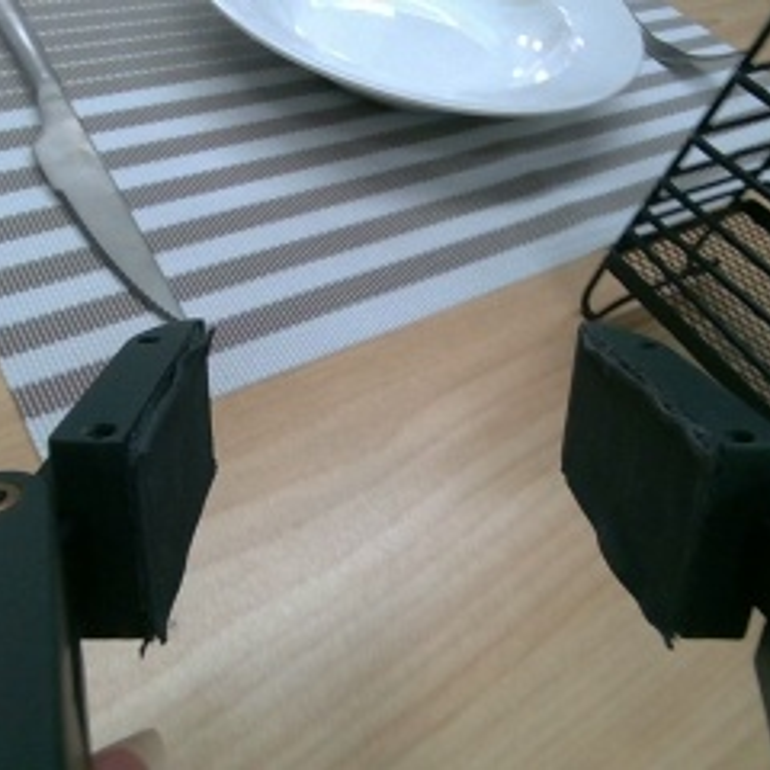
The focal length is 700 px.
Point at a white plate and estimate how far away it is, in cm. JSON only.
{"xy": [476, 56], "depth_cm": 33.9}
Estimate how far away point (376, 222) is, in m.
0.26
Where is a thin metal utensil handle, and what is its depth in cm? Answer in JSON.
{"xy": [27, 56], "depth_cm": 27.9}
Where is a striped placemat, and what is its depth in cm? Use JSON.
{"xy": [338, 213], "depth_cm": 25.8}
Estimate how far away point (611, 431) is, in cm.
9.5
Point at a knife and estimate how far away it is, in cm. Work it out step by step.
Position in the image: (65, 152)
Endpoints: (46, 178), (94, 152)
Size in pixels = sqrt((94 - 46)^2 + (178 - 152)^2) = 55 px
Physical size ≈ 1.9 cm
Distance from the camera = focal length * physical size / size in pixels = 700 * 1.9 / 55 = 24.2 cm
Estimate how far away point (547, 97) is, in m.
0.28
